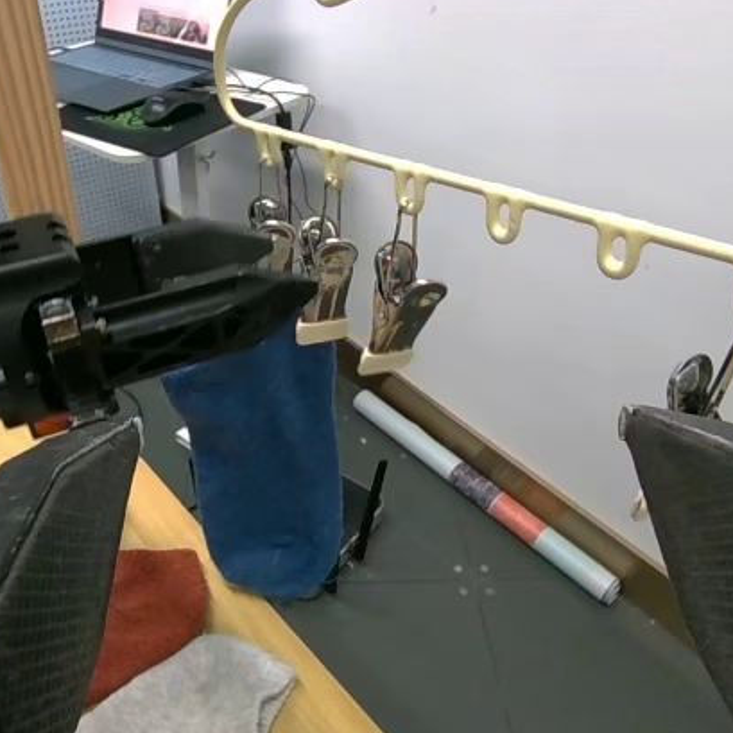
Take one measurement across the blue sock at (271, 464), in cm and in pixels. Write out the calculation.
Real size ≈ 7.3 cm
Endpoints: (197, 485), (337, 447)
Size in pixels = √((337 − 197)² + (485 − 447)²) = 145 px
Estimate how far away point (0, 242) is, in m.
0.190
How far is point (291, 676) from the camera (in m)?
0.351
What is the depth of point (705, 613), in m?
0.085
